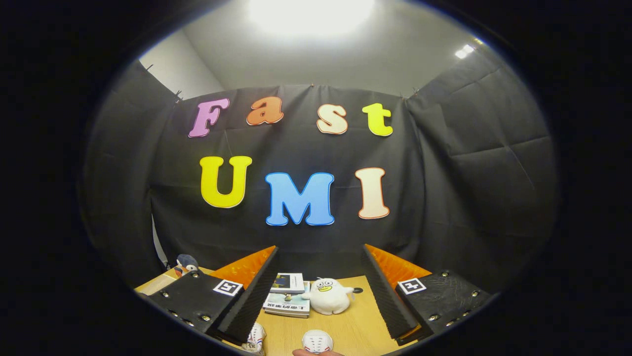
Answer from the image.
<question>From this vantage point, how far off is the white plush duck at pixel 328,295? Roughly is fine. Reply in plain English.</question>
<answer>Around 434mm.</answer>
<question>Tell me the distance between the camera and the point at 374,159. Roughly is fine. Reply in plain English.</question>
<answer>Maybe 855mm.</answer>
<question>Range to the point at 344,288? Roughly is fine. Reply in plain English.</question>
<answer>Approximately 468mm.</answer>
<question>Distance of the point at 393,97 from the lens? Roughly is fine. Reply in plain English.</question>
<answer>The depth is 921mm.</answer>
